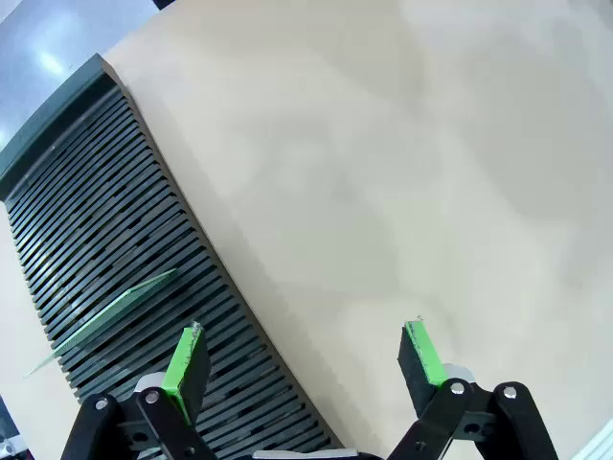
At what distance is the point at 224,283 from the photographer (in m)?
0.234

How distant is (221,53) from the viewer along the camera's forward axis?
281mm

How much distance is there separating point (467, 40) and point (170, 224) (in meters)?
0.302

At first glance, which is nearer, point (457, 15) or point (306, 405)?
point (306, 405)

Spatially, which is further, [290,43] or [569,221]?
[290,43]

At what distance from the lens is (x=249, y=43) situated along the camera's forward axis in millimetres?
279

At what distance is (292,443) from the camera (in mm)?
211

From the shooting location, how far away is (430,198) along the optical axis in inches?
9.65

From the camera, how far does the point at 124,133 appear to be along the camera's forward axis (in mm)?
256

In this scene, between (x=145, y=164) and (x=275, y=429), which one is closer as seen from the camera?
(x=275, y=429)

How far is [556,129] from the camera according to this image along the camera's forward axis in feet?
0.792

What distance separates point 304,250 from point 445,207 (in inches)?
4.33

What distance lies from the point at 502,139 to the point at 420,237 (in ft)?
0.366

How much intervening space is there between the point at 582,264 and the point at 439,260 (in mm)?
137

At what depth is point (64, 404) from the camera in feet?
0.801

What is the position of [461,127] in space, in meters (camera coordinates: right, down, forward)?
(0.124, -0.086, 0.250)

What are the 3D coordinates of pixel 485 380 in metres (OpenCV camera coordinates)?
(0.135, 0.110, 0.222)

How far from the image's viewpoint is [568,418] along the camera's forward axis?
0.207 m

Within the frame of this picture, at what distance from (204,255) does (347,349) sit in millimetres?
121

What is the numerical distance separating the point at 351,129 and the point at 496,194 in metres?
0.125

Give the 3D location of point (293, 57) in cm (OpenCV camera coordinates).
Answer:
(-1.1, -15.4, 27.2)
